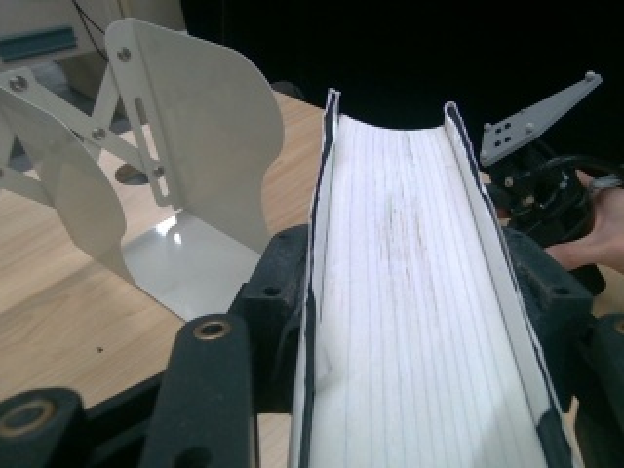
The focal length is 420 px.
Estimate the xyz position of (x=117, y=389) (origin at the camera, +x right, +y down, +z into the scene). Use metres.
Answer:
(-0.124, 0.100, 0.284)

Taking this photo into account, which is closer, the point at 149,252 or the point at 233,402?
the point at 233,402

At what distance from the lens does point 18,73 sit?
0.274 meters

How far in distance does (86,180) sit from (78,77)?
74.90 inches

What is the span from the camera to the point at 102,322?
12.72 inches

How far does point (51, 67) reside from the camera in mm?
2059

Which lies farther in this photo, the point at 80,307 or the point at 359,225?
the point at 80,307

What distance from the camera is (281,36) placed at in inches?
58.67

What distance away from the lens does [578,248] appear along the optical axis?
27.5 centimetres

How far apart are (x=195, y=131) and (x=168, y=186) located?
0.081 metres

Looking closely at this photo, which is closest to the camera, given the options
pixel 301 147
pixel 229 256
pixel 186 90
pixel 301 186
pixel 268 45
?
pixel 186 90

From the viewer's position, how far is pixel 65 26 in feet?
4.561

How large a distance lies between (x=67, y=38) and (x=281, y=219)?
1.383 m

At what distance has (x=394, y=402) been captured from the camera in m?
0.066

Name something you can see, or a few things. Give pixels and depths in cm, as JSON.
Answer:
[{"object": "metal bookend", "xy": [194, 256], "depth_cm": 37.2}]

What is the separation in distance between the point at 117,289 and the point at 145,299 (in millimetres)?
25

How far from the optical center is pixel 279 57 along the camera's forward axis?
1.549 meters

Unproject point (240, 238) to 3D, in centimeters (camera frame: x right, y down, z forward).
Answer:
(-6.1, 0.4, 37.9)
